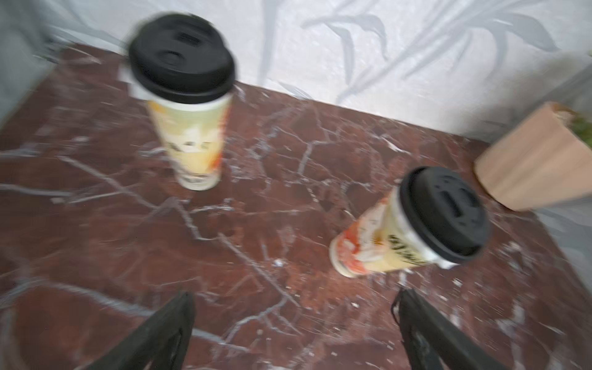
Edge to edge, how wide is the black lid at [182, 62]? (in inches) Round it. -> ~3 in.
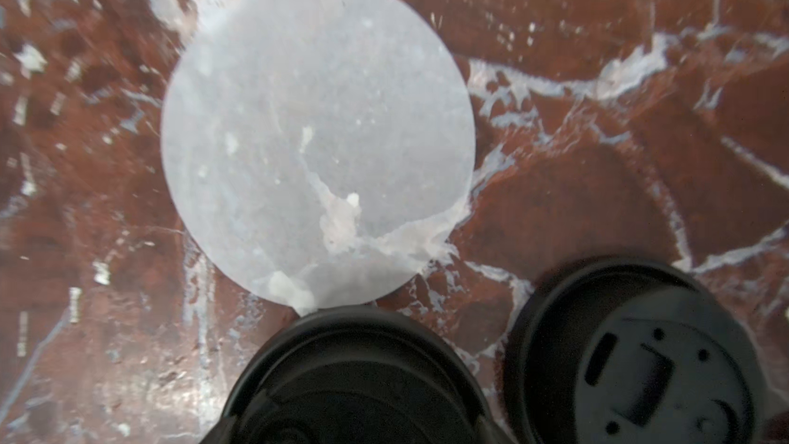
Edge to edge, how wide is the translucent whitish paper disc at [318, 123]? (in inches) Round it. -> ~5 in.
